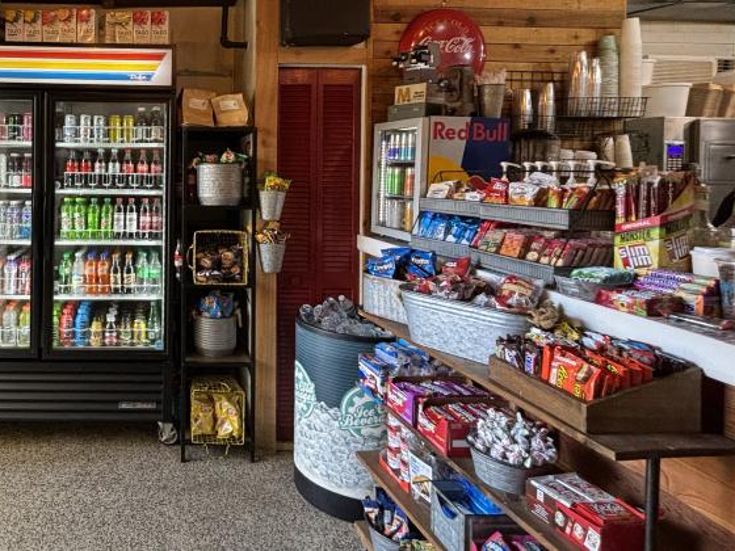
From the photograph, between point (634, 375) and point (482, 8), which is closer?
point (634, 375)

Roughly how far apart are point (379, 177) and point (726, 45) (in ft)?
16.7

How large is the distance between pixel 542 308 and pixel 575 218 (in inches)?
11.4

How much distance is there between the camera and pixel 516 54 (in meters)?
4.98

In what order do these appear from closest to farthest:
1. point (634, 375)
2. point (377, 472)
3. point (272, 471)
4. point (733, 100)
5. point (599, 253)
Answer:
point (634, 375)
point (599, 253)
point (377, 472)
point (272, 471)
point (733, 100)

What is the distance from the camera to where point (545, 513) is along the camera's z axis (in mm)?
1998

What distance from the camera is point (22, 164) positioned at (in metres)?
4.85

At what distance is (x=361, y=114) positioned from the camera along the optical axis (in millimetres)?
4799

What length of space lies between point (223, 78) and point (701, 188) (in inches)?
159

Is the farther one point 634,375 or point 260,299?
point 260,299

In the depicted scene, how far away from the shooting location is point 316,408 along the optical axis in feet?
13.0

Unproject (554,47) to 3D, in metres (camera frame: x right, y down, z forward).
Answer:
(1.16, -1.42, 5.01)

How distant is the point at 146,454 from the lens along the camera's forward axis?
4.69 m

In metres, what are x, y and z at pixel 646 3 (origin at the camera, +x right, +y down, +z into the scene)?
(2.43, -2.37, 7.05)

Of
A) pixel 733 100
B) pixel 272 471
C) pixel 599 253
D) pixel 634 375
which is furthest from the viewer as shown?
pixel 733 100

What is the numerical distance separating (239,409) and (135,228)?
4.20ft

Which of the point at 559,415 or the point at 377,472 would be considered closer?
the point at 559,415

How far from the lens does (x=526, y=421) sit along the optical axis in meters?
2.32

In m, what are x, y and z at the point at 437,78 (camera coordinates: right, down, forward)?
(0.37, -1.05, 4.26)

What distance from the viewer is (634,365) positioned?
176cm

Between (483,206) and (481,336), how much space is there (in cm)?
63

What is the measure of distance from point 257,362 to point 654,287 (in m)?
3.09

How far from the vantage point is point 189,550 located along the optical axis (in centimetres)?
352
